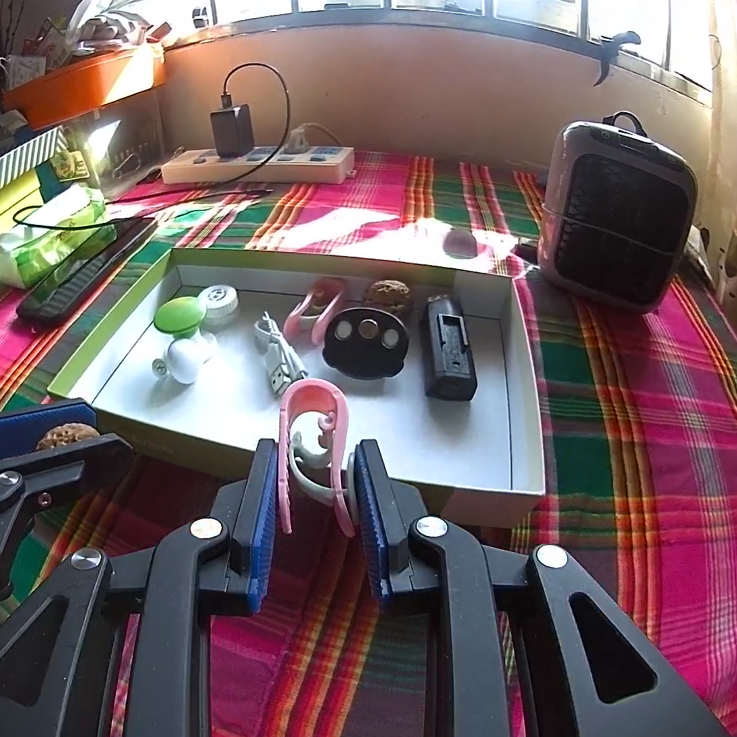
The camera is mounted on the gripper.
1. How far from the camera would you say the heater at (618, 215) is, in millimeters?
about 201 mm
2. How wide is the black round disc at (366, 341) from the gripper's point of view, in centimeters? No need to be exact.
about 5 cm
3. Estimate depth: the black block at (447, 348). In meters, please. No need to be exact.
about 0.20 m
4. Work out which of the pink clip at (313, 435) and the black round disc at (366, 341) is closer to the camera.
the pink clip
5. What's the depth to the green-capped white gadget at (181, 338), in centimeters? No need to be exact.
about 22 cm
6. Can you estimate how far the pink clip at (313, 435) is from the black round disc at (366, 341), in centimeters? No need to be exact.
about 10 cm
